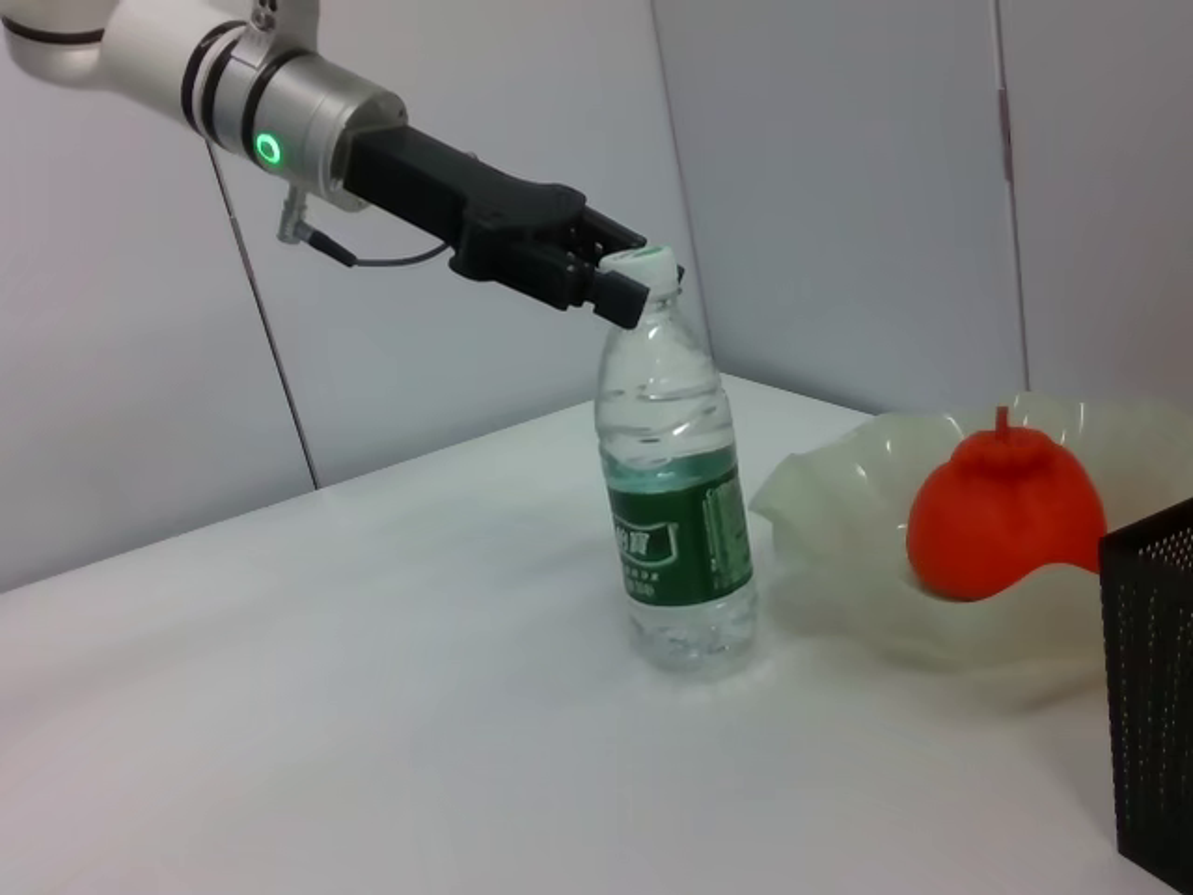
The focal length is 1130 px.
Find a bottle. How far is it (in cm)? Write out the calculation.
Position in the image: (664, 420)
Endpoints: (635, 251), (705, 670)
Span in the image = √((705 − 635)² + (670 − 251)²) = 425 px
Real span ≈ 19.1 cm
Distance = focal length × real span / span in the image = 1130 × 19.1 / 425 = 50.8 cm
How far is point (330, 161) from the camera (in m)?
0.49
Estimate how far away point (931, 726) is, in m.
0.45
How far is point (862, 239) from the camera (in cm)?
75.9
